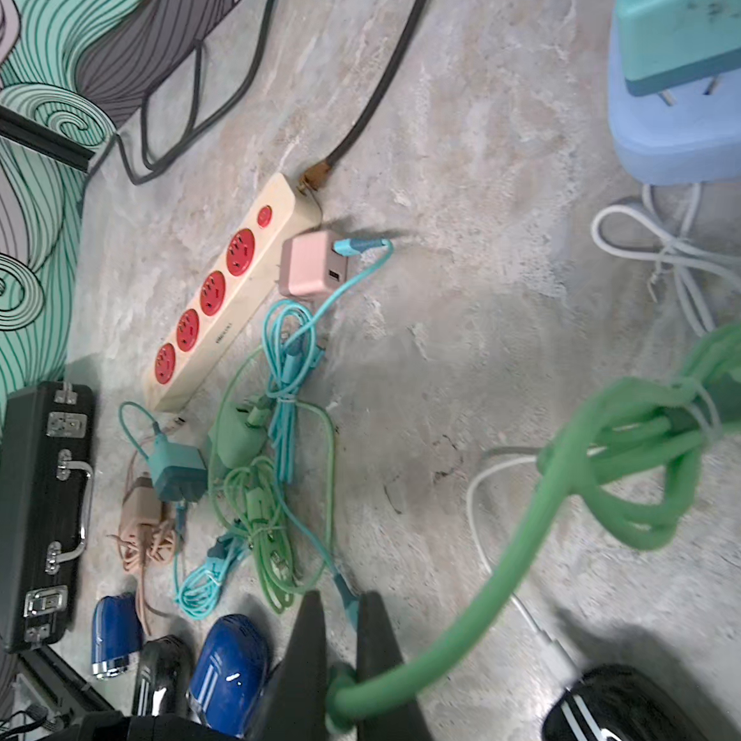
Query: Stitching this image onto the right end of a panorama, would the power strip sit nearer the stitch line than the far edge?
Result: Yes
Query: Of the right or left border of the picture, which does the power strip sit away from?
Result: Right
